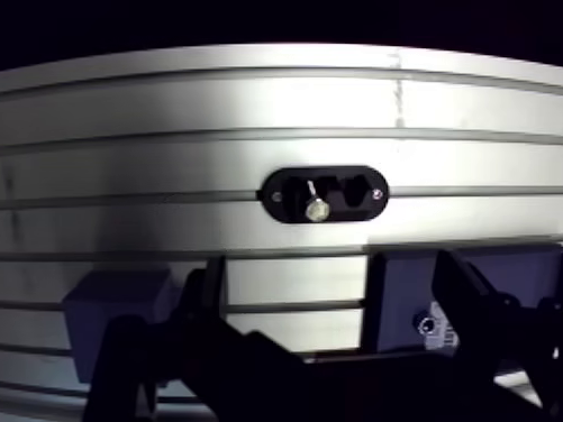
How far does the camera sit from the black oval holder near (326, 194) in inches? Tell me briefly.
The black oval holder near (326, 194) lies at roughly 12.5 inches from the camera.

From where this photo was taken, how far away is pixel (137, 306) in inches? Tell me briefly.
Pixel (137, 306) has a depth from the camera of 11.5 inches.

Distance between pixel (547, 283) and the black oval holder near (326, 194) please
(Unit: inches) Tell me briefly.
From pixel (547, 283) to the black oval holder near (326, 194) it is 10.5 inches.

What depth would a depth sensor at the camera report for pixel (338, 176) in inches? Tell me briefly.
Pixel (338, 176) appears at a camera distance of 13.5 inches.

